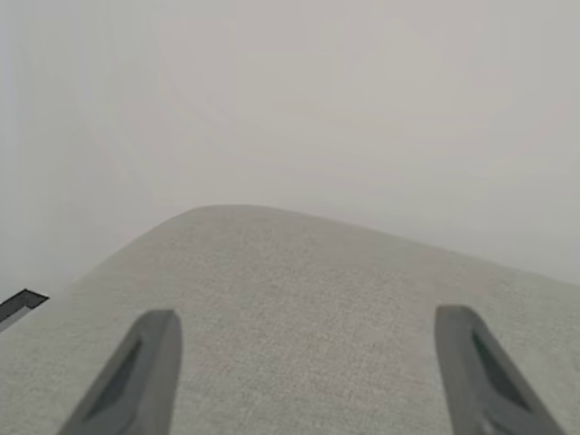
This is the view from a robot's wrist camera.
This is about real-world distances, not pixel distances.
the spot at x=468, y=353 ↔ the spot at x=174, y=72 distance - 69.7 centimeters
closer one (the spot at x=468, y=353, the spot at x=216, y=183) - The spot at x=468, y=353
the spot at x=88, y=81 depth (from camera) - 79.9 centimeters
